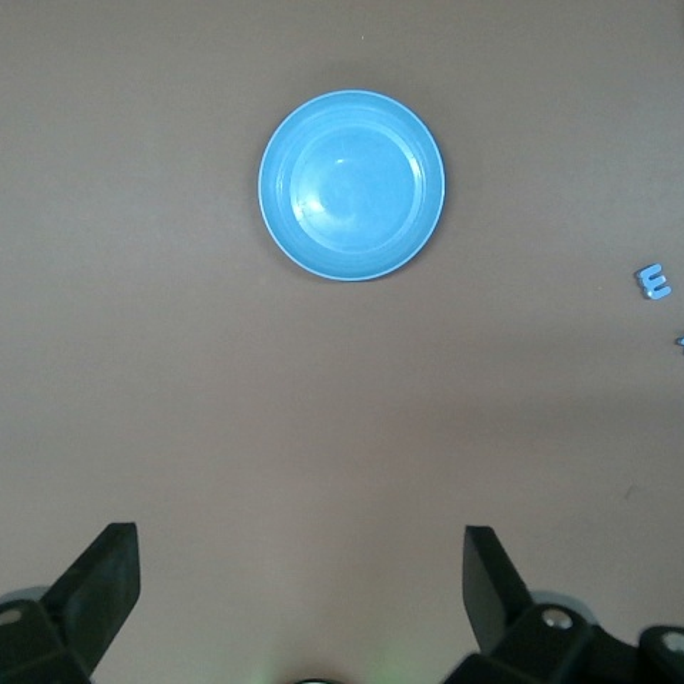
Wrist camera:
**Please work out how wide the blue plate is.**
approximately 19.9 cm

